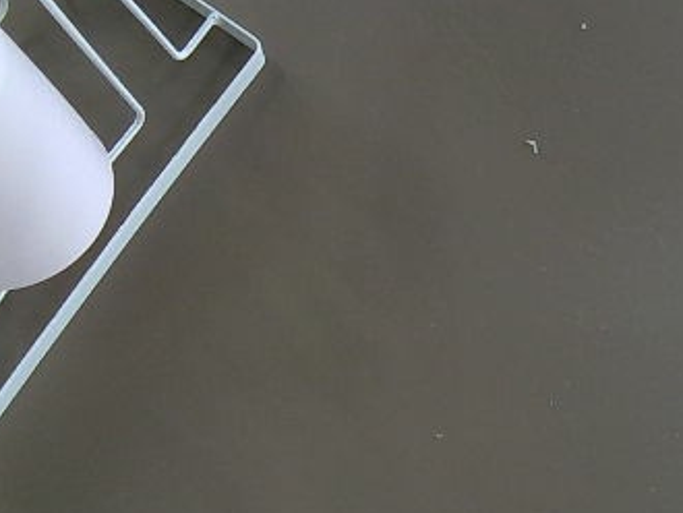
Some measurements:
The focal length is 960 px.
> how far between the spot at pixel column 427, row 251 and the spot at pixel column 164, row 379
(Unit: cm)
Somewhere around 12.7 centimetres.
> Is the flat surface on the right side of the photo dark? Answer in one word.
Yes
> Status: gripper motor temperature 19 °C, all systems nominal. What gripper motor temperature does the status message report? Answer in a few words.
19 °C
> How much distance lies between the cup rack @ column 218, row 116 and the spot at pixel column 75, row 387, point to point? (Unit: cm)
My estimate is 13.4 centimetres.
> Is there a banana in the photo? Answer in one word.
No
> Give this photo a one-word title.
Rack
